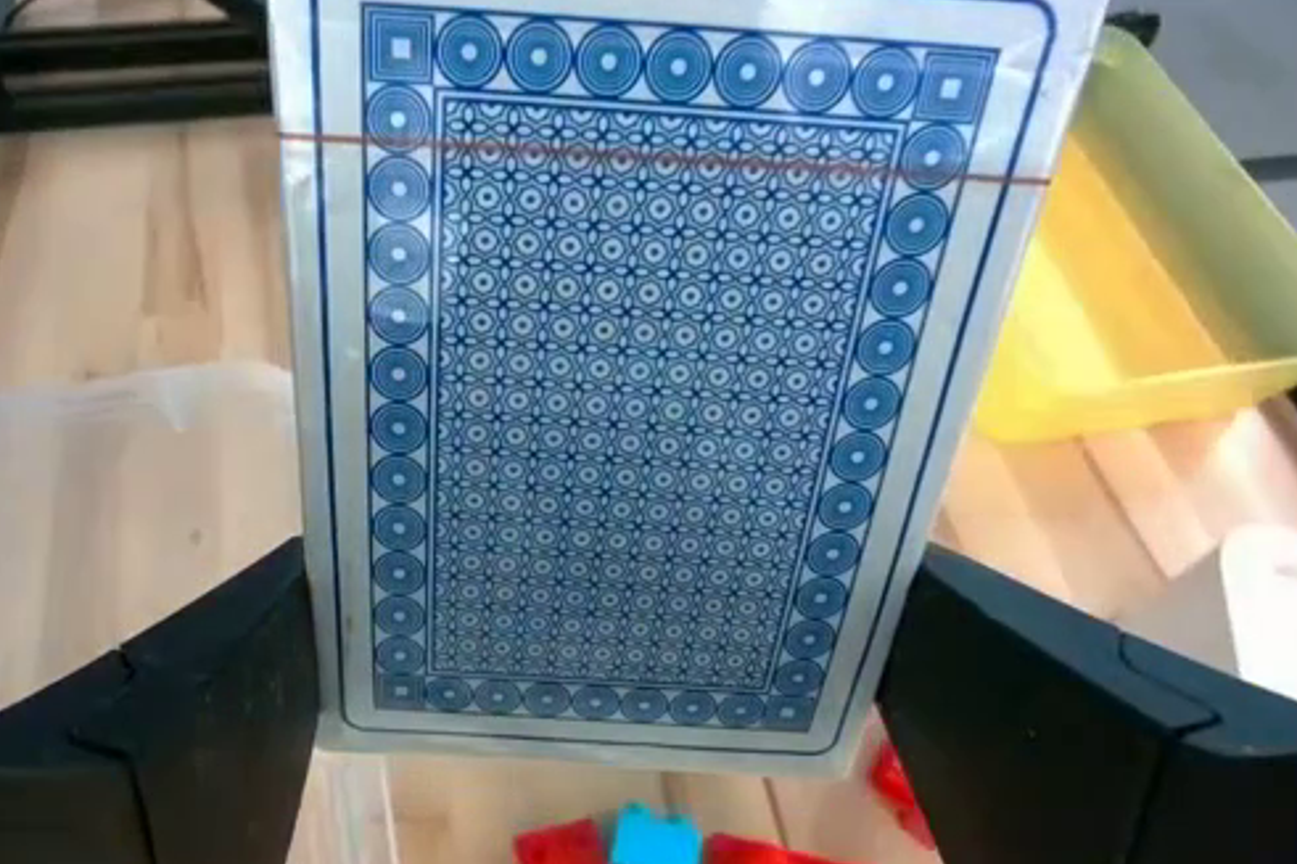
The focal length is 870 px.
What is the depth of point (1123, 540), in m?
0.430
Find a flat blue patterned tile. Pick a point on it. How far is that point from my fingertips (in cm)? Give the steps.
Where the fingertips would meet: at (615, 585), depth: about 10.9 cm
Flat blue patterned tile: at (653, 360), depth: about 7.9 cm
Forward = object depth - fingertip depth = 7.9 - 10.9 = -3.0 cm
Right of the fingertips: about 0.1 cm
Down from the fingertips: about -2.6 cm
Distance = sqrt(forward^2 + right^2 + down^2) = sqrt((-3.0)^2 + 0.1^2 + (-2.6)^2) = 4.0 cm
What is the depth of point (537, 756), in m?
0.102
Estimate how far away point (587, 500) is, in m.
0.086
